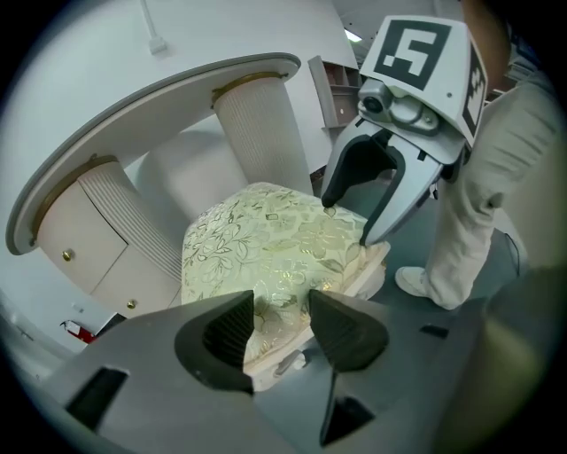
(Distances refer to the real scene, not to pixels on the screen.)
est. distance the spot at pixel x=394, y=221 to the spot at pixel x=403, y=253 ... 23 inches
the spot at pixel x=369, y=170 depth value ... 6 inches
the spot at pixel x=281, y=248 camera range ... 5 inches
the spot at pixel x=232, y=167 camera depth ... 30 inches
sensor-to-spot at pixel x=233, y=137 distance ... 16 inches
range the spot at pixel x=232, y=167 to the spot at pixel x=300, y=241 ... 32 inches
